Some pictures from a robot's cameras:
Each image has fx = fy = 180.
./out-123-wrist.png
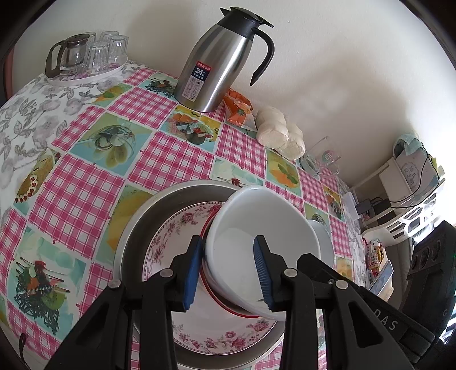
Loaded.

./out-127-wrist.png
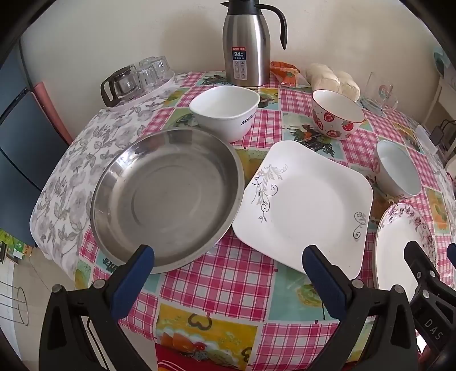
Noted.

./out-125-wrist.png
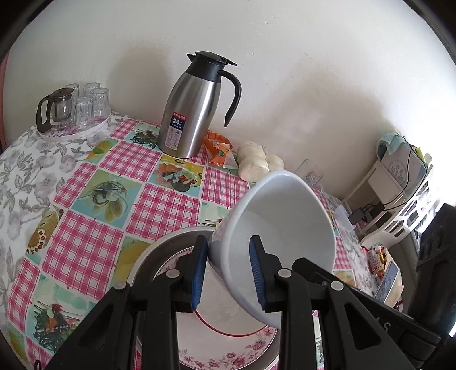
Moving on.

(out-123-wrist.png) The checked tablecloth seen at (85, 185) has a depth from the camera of 18.5 cm.
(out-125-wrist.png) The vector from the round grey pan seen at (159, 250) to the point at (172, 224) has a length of 10.7 cm.
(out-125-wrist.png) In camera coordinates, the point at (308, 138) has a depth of 59.6 cm.
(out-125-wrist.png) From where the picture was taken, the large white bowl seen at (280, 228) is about 16.8 cm away.
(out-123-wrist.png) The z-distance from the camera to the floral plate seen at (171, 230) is 17.6 cm.
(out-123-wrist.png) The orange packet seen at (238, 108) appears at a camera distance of 39.7 cm.
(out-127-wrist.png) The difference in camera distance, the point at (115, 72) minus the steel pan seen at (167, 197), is 13.6 cm.
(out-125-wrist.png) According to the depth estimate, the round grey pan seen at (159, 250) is 19.8 cm from the camera.
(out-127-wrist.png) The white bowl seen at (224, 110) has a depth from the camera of 32.2 cm.
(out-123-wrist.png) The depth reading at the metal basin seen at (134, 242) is 14.2 cm.
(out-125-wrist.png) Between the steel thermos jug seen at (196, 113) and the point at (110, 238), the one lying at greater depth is the steel thermos jug seen at (196, 113).
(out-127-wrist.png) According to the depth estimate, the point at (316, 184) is 22.8 cm from the camera.
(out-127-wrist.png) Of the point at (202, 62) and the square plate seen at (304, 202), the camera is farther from the point at (202, 62).
